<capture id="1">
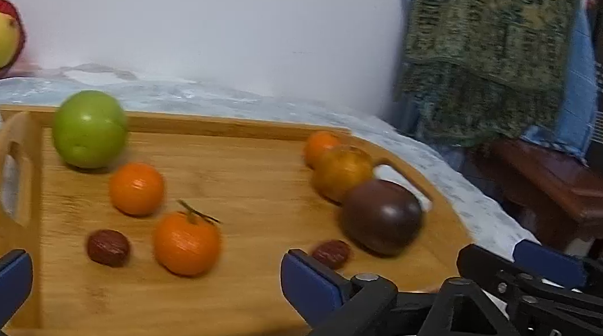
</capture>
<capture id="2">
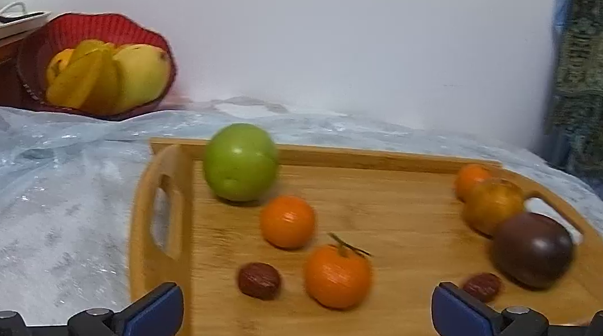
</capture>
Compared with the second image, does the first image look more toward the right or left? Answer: right
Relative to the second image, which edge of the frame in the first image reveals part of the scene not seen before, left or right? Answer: right
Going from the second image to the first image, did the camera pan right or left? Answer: right
